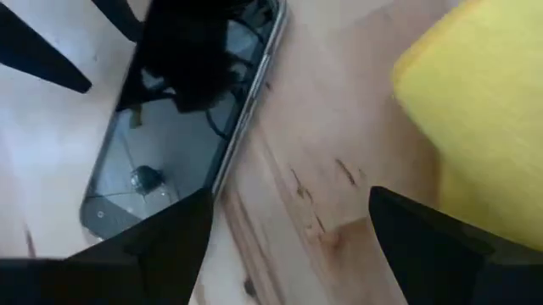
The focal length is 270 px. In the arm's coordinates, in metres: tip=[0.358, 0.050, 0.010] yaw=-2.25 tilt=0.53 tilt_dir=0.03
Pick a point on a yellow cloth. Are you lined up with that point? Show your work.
Yellow cloth: at (468, 75)
Spot straight below the gripper: (307, 194)
Error right in the image ≈ 0.052 m
Error up in the image ≈ 0.038 m
Image right, in the arm's axes = (cos(yaw), sin(yaw)) = (cos(-2.25), sin(-2.25)) = (-0.628, -0.778)
Image up, in the arm's axes = (-sin(yaw), cos(yaw)) = (0.778, -0.628)
Move = error right × image right + error up × image up = 0.052 × (-0.628, -0.778) + 0.038 × (0.778, -0.628) = (-0.003, -0.064) m
Target = tip + move = (0.358, 0.050) + (-0.003, -0.064) = (0.355, -0.014) m
Distance to move = √((-0.003)² + (-0.064)²) = 0.064 m
Lined up (within 0.02 m)? 0.064 ≥ 0.02, so no
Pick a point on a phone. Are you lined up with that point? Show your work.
Phone: at (206, 49)
Spot straight below the gripper: (307, 194)
Error right in the image ≈ -0.047 m
Error up in the image ≈ 0.069 m
Image right, in the arm's axes = (cos(yaw), sin(yaw)) = (cos(-2.25), sin(-2.25)) = (-0.628, -0.778)
Image up, in the arm's axes = (-sin(yaw), cos(yaw)) = (0.778, -0.628)
Move = error right × image right + error up × image up = -0.047 × (-0.628, -0.778) + 0.069 × (0.778, -0.628) = (0.083, -0.007) m
Target = tip + move = (0.358, 0.050) + (0.083, -0.007) = (0.441, 0.043) m
Distance to move = √(0.083² + (-0.007)²) = 0.083 m
Lined up (within 0.02 m)? 0.083 ≥ 0.02, so no
